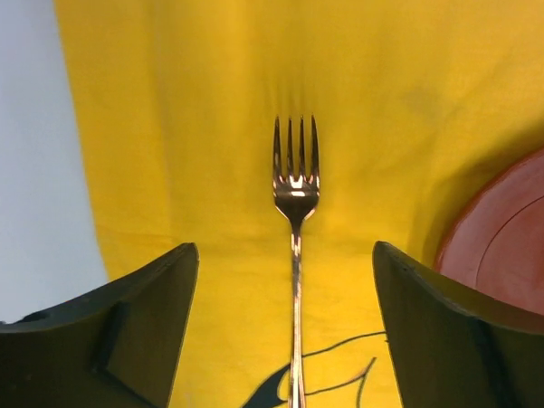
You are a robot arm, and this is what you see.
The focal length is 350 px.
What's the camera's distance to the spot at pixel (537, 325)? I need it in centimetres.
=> ~6.3 centimetres
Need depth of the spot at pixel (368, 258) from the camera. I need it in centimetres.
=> ~19.4 centimetres
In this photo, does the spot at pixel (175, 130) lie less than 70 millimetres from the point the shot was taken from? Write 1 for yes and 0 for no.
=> 0
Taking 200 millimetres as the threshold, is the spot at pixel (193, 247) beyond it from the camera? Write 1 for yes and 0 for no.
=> 0
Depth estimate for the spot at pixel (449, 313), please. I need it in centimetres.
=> ~7.8 centimetres
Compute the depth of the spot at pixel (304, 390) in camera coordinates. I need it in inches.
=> ~9.3 inches
